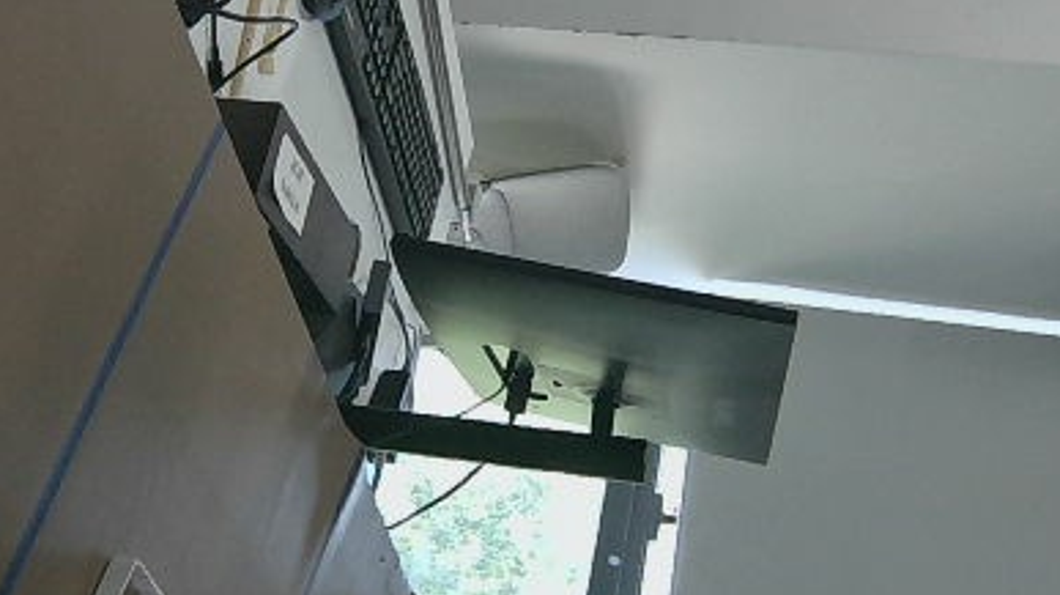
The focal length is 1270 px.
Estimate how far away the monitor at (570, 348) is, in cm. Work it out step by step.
True span: about 31.4 cm
Edges: (425, 320), (783, 389)
Span in pixels = sqrt((783 - 425)^2 + (389 - 320)^2) = 365 px
Depth = focal length * true span / span in pixels = 1270 * 31.4 / 365 = 109.3 cm
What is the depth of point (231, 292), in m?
0.797
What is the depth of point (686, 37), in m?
2.287
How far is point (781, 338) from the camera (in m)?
0.960
